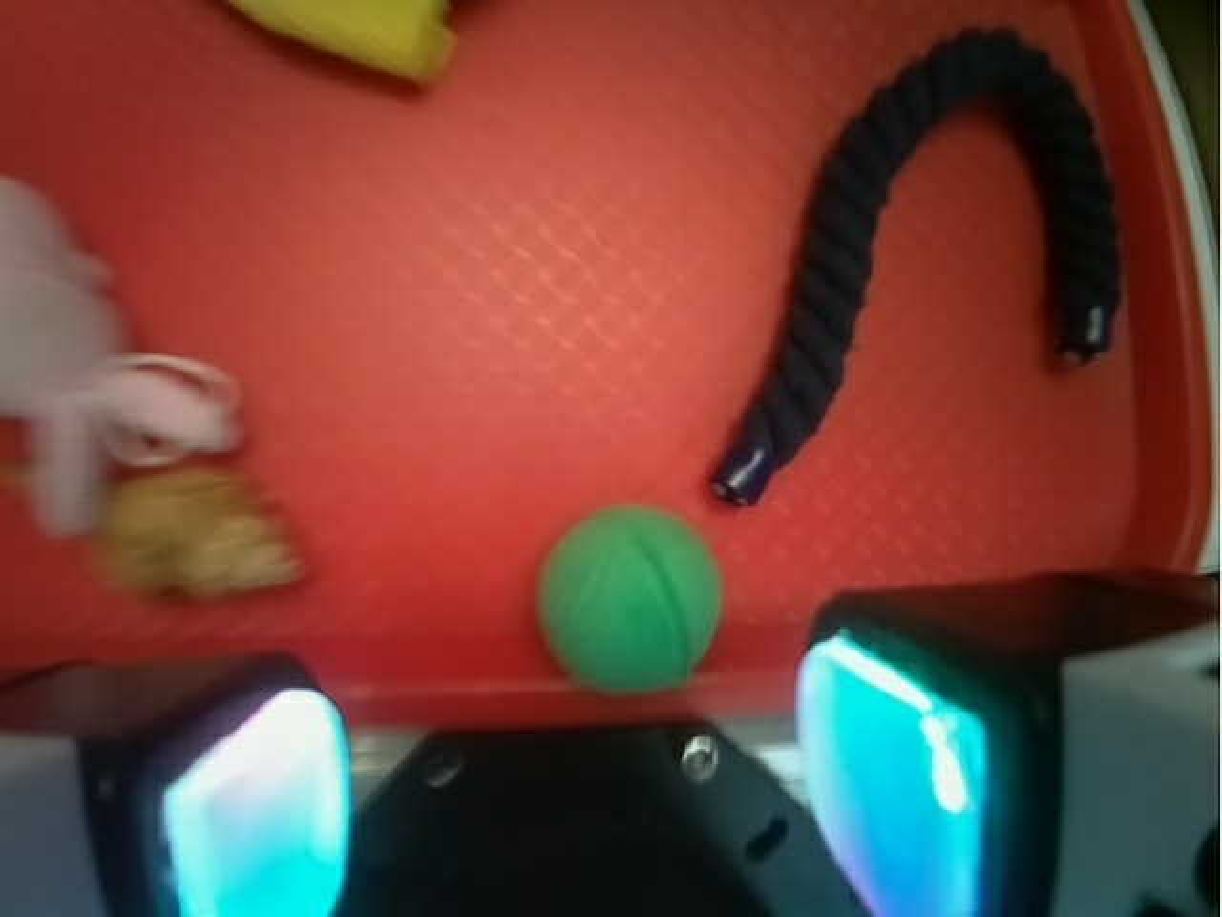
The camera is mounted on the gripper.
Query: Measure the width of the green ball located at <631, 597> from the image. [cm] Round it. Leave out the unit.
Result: 4
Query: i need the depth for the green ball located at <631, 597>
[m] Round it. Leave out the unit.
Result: 0.13
